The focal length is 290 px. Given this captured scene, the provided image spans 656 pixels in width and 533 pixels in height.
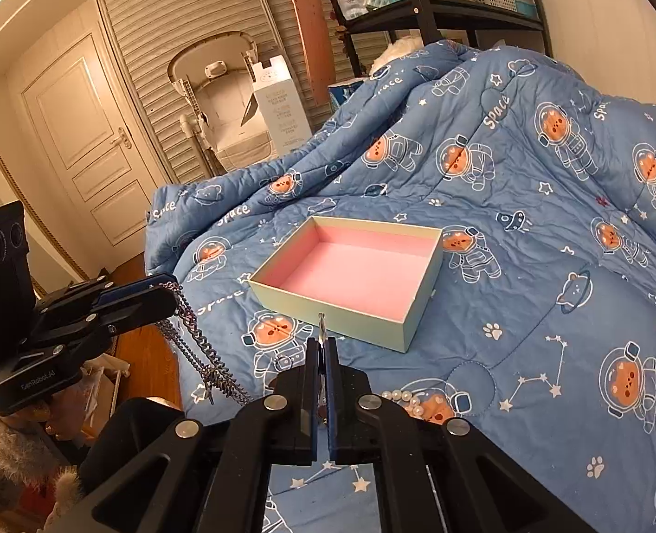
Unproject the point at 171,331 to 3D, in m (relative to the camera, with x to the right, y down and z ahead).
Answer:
(-0.094, 0.039, 0.150)

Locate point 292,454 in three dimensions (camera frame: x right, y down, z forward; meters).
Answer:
(-0.009, 0.050, 0.064)

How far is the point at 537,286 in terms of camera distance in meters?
0.272

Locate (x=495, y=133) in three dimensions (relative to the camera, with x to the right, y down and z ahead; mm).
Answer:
(279, -221, 377)

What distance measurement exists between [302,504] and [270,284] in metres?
0.273

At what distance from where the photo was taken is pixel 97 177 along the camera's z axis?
1.669 metres

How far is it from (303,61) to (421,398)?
181.1cm

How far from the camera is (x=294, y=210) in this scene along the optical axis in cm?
54.7

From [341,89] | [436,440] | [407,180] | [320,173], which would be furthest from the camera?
[341,89]

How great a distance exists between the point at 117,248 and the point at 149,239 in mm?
2153

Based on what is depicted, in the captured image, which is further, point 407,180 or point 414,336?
point 407,180

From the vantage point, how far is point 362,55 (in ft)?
4.891

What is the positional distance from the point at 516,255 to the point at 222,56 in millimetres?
1570

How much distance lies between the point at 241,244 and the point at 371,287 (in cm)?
26.9

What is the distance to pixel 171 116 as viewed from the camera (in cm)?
126.2

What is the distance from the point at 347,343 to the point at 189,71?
5.101 ft

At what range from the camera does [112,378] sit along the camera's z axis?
1011mm

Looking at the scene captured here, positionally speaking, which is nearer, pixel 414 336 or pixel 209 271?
pixel 414 336

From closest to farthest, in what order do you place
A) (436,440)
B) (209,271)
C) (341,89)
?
(436,440) → (209,271) → (341,89)

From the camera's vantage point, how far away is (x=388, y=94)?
1.589 ft

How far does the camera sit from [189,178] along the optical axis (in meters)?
1.500

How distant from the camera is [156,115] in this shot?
4.063ft

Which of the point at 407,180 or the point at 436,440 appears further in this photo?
the point at 407,180
